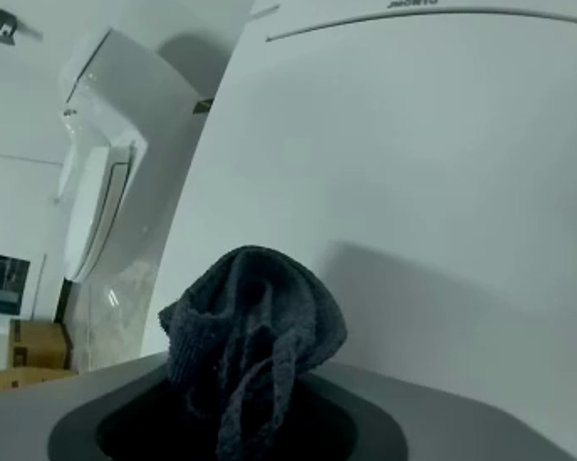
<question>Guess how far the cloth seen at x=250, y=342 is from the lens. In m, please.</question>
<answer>About 0.080 m</answer>
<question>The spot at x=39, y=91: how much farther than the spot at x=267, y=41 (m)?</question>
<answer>About 1.068 m</answer>
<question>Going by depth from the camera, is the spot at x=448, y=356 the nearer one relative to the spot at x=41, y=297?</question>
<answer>Yes</answer>
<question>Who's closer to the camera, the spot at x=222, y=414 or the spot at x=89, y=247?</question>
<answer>The spot at x=222, y=414</answer>
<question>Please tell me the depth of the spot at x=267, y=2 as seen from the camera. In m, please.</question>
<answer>About 0.226 m</answer>
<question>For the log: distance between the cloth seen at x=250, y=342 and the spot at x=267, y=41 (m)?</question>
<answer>About 0.259 m</answer>
